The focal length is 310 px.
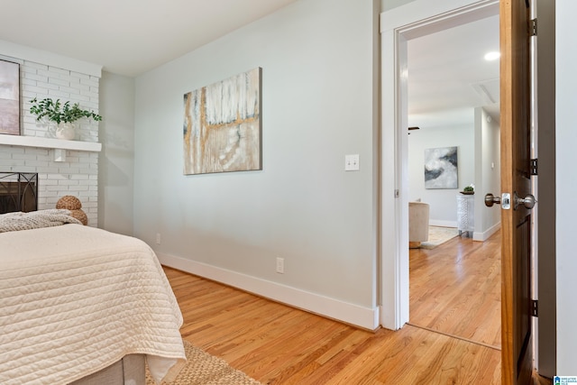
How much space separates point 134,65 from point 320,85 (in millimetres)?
2660

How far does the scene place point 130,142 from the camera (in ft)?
13.5

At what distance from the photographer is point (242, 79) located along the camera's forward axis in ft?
9.14

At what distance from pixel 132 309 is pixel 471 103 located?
6.08m

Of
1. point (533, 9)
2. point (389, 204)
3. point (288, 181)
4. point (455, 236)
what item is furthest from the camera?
point (455, 236)

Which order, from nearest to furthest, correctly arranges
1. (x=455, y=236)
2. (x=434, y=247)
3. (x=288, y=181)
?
(x=288, y=181) < (x=434, y=247) < (x=455, y=236)

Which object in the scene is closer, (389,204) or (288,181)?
(389,204)

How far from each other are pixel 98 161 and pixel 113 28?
1708mm

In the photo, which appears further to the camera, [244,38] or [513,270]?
[244,38]

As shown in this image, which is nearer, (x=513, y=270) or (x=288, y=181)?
(x=513, y=270)

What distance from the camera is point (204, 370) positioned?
155cm

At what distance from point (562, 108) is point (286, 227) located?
184cm

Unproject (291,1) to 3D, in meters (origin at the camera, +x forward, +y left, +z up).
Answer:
(2.43, -0.03, 1.52)

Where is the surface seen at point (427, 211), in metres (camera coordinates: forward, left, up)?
(4.66, -2.12, -0.29)

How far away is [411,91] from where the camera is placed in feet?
15.8

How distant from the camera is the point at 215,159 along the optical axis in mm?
3027

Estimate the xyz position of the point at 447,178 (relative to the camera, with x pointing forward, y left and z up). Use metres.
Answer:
(7.30, -3.79, 0.32)

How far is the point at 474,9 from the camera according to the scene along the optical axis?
5.66 ft

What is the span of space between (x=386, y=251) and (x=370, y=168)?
1.83ft

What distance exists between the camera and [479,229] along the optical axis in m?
5.30

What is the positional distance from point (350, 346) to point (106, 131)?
12.5ft

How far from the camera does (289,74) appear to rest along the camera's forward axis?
2.47 meters

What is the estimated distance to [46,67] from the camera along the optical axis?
3420 mm
